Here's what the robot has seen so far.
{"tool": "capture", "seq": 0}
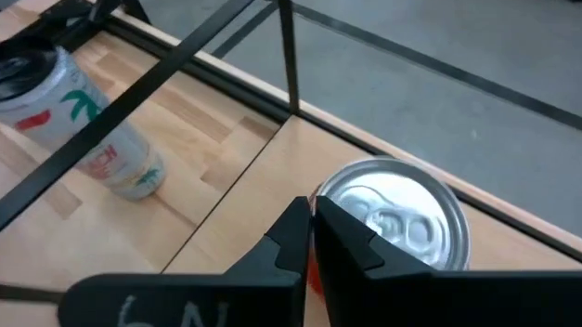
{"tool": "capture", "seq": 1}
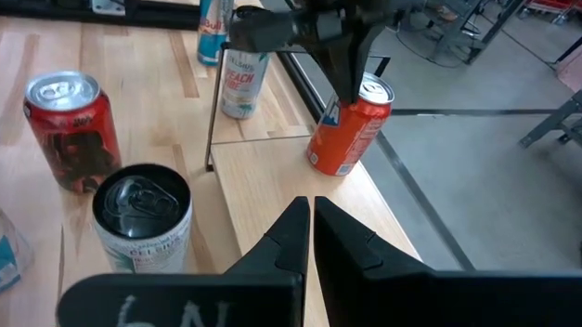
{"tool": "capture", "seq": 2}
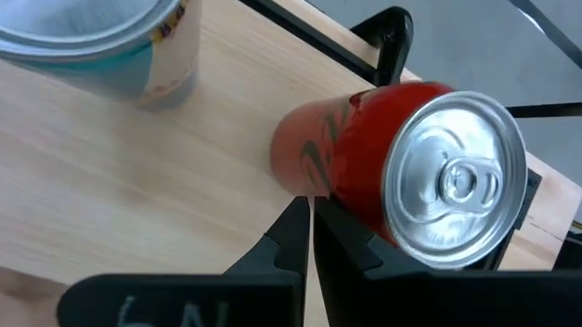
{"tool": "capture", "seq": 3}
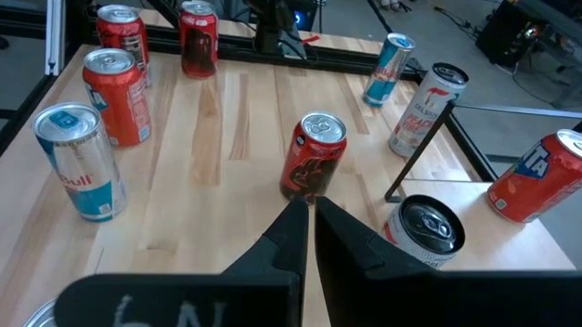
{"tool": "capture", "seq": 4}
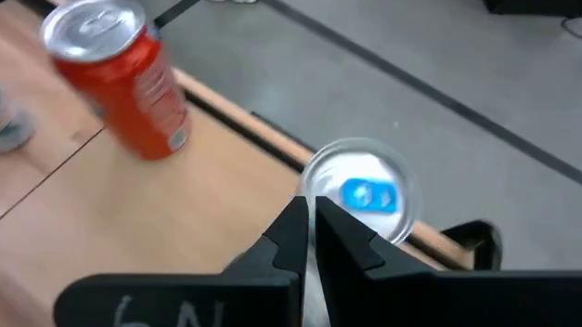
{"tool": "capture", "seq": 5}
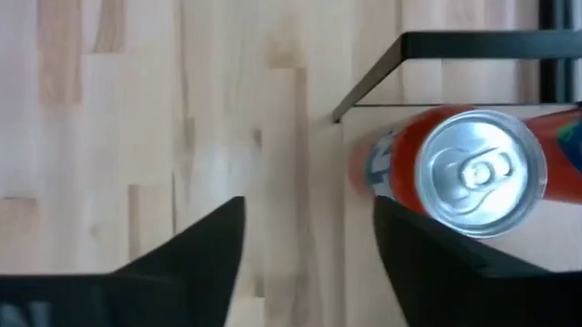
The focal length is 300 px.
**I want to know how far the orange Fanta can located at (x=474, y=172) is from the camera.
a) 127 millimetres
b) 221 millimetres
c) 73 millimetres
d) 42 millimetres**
a)

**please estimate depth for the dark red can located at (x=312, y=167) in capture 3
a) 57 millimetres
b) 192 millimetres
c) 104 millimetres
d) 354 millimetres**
d)

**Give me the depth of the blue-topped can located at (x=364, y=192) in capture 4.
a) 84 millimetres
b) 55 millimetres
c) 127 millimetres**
c)

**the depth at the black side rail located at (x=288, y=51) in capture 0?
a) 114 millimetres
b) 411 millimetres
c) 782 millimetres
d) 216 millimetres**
d)

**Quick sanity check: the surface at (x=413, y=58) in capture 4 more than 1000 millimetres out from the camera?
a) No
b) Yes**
b)

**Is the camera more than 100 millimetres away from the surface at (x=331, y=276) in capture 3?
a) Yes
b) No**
b)

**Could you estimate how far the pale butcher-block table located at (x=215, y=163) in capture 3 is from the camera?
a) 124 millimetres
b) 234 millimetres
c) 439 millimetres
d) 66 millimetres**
c)

